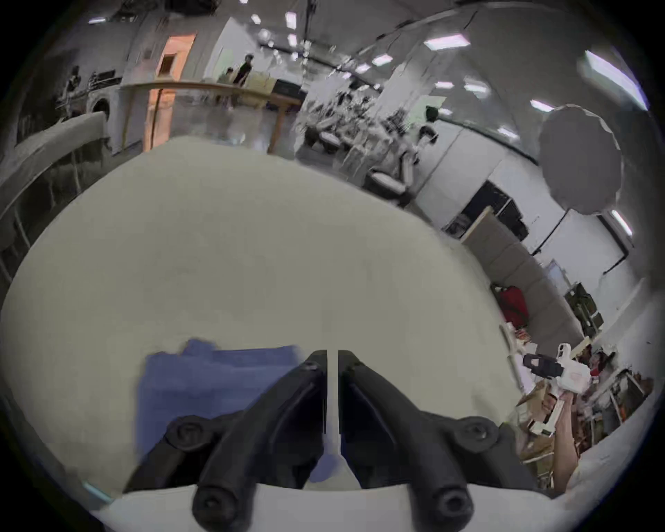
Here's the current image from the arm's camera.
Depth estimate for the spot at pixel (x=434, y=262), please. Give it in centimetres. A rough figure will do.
76
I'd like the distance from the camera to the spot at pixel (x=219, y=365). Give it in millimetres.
207
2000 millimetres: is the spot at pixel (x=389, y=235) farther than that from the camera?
no
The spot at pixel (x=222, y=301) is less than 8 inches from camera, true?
no
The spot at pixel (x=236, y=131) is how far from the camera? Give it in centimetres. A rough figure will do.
281
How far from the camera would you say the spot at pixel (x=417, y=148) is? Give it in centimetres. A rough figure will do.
201
